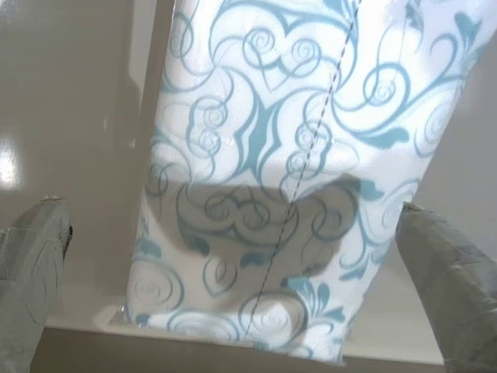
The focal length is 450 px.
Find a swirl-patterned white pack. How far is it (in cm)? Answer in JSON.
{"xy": [317, 70], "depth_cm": 13.2}
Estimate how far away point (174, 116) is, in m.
0.146
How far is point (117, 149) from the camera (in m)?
0.192
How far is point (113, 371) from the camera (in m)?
0.217
